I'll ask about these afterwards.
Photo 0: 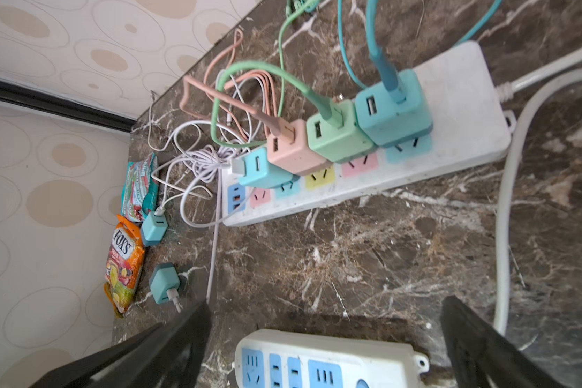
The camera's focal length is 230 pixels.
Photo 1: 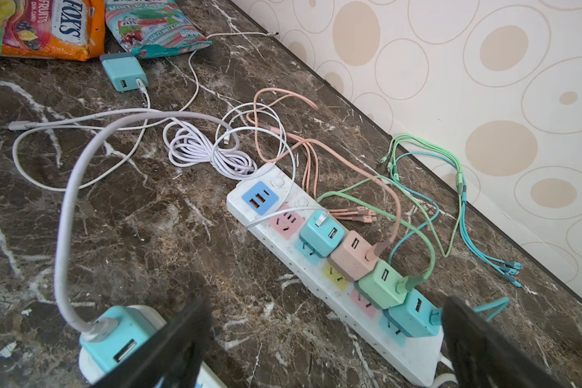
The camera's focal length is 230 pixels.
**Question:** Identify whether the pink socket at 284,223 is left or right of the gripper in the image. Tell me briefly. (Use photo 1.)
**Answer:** From what I can see, left.

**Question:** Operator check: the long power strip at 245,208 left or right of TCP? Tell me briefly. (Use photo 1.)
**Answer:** Should be left.

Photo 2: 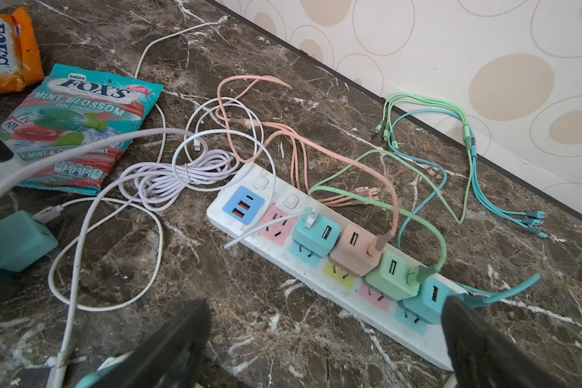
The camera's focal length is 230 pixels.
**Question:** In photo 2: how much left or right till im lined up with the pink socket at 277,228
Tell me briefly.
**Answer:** My estimate is 51 mm left.

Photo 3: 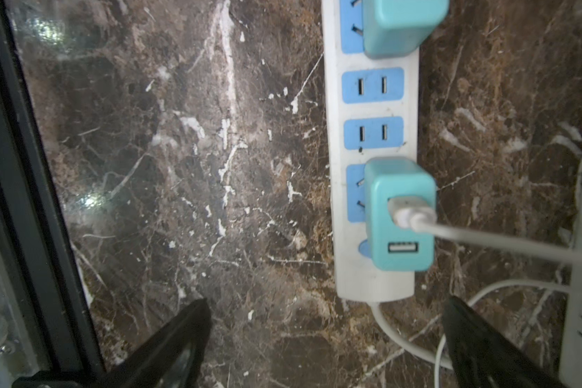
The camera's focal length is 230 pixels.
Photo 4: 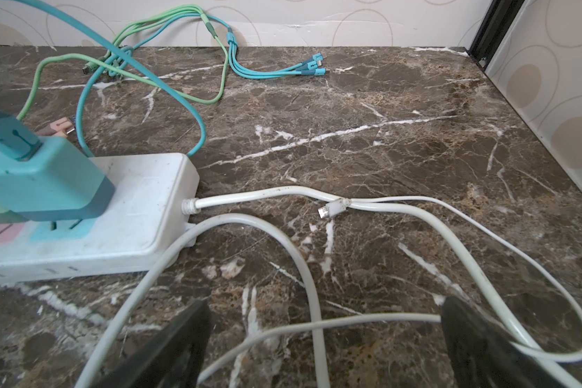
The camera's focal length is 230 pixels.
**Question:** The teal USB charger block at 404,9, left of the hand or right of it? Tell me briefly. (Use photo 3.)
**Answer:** Looks like right.

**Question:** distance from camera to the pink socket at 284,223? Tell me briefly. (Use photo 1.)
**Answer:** I'd say 285 mm.

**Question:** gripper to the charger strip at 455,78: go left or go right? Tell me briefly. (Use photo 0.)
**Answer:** The charger strip at 455,78? right.

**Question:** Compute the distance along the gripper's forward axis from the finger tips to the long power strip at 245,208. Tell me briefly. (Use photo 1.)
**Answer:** About 171 mm, forward only.

